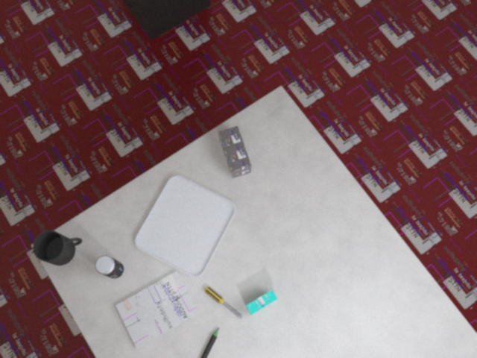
What is the true 3D distance from the surface at (417, 306) to the mug at (54, 246) (m)?
Answer: 1.09
camera to the mug at (54, 246) distance pls
Answer in m.
Answer: 1.50
For my depth test, please say which of the surface at (226, 112) and the box at (261, 302) is the farther object.
Answer: surface at (226, 112)
how far between the box at (261, 302) and the tray at (185, 226)
Answer in m.
Answer: 0.33
